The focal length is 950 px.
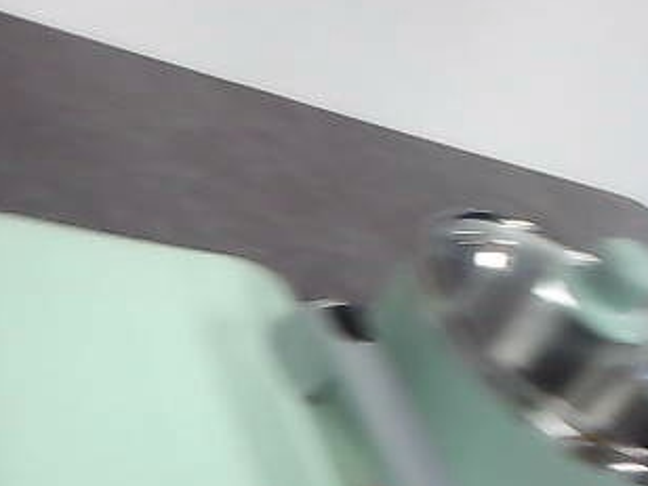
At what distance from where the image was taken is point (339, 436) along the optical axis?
0.352 metres

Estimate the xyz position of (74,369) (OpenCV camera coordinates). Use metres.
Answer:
(-0.088, 0.044, 0.329)

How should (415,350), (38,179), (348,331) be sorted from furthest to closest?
1. (38,179)
2. (415,350)
3. (348,331)

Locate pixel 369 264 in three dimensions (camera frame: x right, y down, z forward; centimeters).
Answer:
(3.3, 1.6, 70.2)

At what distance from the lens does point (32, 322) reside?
1.108ft

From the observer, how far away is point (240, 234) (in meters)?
0.643

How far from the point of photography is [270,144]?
0.777 m

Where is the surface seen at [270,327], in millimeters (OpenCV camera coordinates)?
(-23, 36, 404)

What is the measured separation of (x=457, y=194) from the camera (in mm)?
899

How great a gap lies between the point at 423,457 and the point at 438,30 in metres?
0.623

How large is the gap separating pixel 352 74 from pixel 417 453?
60.0 centimetres

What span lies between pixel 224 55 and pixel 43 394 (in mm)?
545

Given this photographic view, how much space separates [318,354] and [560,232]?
2.100 ft

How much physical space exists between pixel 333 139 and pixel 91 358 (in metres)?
0.539

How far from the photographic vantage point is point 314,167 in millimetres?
787

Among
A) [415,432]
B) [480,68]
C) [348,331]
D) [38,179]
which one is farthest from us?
[480,68]

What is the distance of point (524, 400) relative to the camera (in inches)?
14.03

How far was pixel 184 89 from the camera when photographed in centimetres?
77.9

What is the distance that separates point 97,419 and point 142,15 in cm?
51.1

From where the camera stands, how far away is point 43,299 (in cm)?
35.0

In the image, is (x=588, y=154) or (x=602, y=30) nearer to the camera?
(x=602, y=30)

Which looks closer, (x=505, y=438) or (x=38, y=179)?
(x=505, y=438)

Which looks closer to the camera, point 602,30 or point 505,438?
point 505,438
